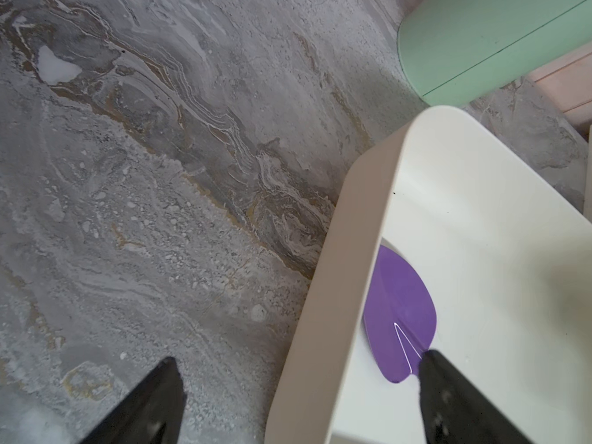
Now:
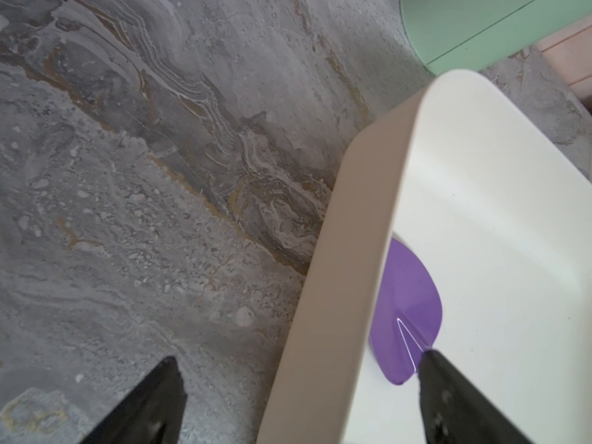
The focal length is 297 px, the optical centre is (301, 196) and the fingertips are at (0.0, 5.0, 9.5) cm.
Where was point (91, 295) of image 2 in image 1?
[134, 287]
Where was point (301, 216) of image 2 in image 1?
[308, 228]
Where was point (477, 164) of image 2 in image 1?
[466, 185]
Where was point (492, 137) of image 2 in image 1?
[476, 161]
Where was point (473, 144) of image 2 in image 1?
[461, 167]
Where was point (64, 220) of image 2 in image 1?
[116, 226]
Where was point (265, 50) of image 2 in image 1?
[279, 87]
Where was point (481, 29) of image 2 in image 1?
[467, 68]
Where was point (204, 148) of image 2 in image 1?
[228, 168]
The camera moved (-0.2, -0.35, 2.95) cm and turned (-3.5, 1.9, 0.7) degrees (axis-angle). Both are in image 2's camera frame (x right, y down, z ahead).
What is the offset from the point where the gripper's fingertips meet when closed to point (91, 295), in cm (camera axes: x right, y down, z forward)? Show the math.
Match in image 1: (134, 287)
Lens distortion: small
Without the rotation = (134, 287) rotated by (3.5, -1.9, -0.7) degrees = (125, 271)
Disparity in x = 125 - 91 = 34 px
Pixels from centre = 125 - 301 = -176 px
Depth = (focal length · move right - pixels from centre · move ahead) / disparity = (297 · (-0.2) - (-176) · 2.95) / 34 = (-59.4 - (-519.2)) / 34 = 459.8 / 34 = 13.5 cm
Right of the camera ≈ -9.6 cm
Down from the camera ≈ 4.2 cm
Offset = (right, down, depth) - fingertips = (-9.6, 4.2, 13.5) - (0.0, 5.0, 9.5) = (-9.6, -0.8, 4.0) cm
Between the fingers? no
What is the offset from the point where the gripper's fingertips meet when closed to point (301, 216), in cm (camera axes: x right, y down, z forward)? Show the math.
Match in image 1: (308, 228)
Lens distortion: small
Without the rotation = (308, 228) rotated by (3.5, -1.9, -0.7) degrees = (298, 210)
Disparity in y = 210 - 216 = -6 px, too small to triangulate
Depth ≈ 18.7 cm
Right of the camera = (x - centre x) · depth / focal length = (301 - 301) · 18.7 / 297 = 0.0 cm
Down from the camera = (y - centre y) · depth / focal length = (216 - 196) · 18.7 / 297 = 1.3 cm
Offset = (right, down, depth) - fingertips = (0.0, 1.3, 18.7) - (0.0, 5.0, 9.5) = (0.0, -3.7, 9.2) cm
Between the fingers? no
